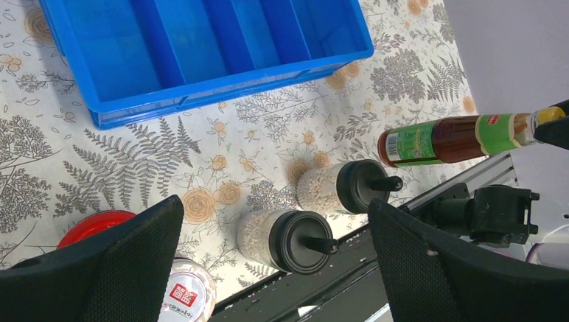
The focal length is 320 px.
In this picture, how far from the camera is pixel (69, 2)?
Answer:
roughly 12.7 inches
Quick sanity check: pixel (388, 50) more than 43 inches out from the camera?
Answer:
no
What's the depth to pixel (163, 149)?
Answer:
roughly 13.9 inches
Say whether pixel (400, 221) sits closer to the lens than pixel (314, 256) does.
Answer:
yes
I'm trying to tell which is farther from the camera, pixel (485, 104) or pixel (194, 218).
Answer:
pixel (485, 104)
